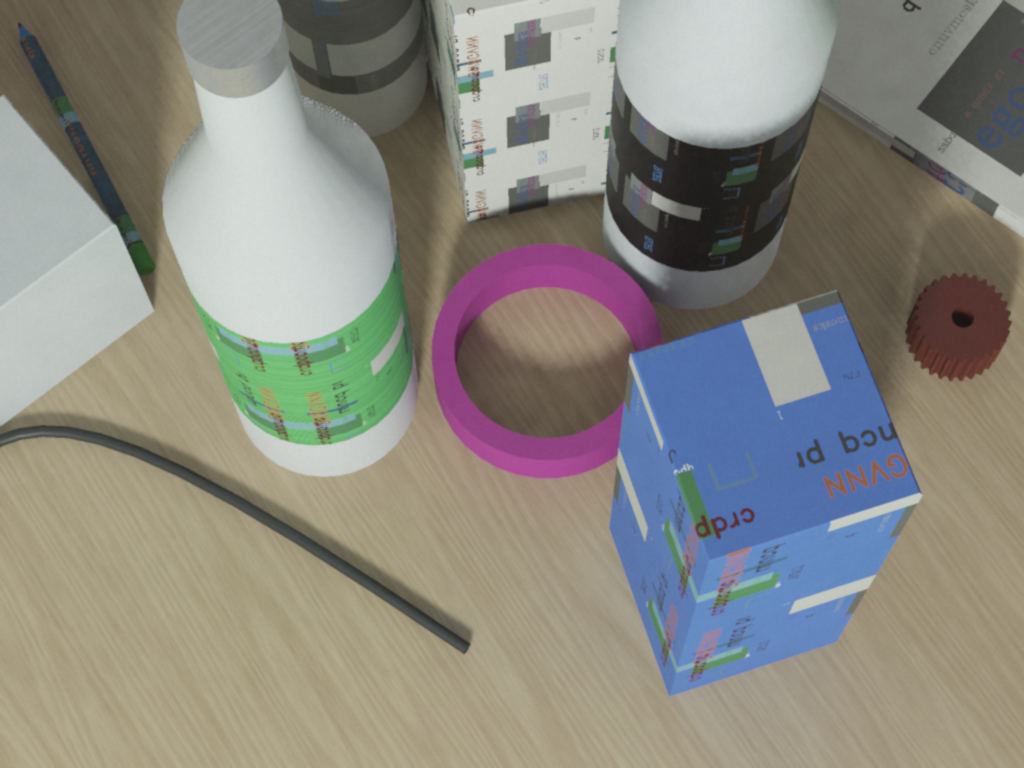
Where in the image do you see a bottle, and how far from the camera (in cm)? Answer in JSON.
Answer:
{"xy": [289, 250], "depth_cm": 67.2}

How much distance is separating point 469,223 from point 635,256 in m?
0.08

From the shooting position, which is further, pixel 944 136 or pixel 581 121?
pixel 944 136

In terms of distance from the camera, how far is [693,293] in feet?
2.85

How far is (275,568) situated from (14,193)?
181 mm

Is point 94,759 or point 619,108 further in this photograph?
point 94,759

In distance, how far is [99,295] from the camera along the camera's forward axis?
2.760 ft

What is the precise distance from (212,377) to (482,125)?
0.529 ft

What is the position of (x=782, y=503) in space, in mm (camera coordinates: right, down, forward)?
(84, 37, 650)

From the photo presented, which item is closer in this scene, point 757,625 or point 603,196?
point 757,625

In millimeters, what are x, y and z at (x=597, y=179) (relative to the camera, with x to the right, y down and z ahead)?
(36, -87, 889)

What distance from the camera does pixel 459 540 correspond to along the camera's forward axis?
2.795 ft

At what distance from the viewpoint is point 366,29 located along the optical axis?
831mm

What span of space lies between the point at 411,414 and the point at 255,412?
81 mm

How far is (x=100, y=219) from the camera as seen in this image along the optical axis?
80.6 cm

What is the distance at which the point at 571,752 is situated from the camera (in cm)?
82.2

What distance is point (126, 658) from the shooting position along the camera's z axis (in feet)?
2.74

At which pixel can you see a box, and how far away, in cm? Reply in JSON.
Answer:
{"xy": [755, 489], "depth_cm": 65.1}

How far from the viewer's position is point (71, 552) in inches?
33.53
